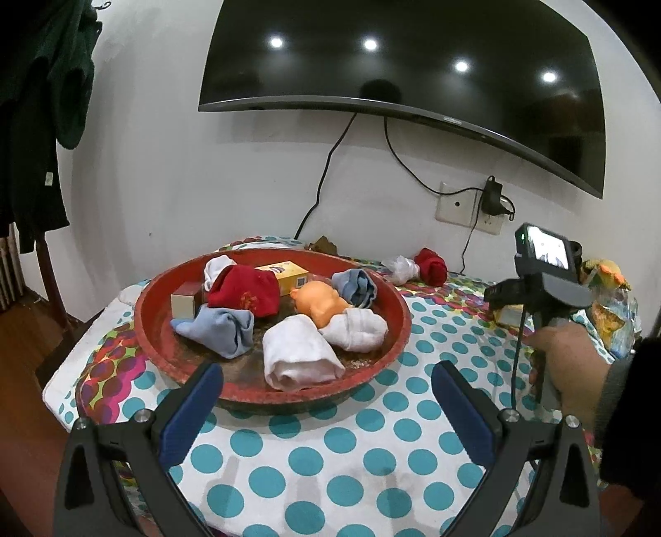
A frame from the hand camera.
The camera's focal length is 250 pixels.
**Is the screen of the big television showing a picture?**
No

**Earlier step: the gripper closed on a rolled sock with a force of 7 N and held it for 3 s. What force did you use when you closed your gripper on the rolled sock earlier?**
7 N

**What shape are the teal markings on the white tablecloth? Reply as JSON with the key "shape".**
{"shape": "circle"}

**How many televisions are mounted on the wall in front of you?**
One

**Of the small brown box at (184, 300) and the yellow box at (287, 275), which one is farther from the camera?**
the yellow box

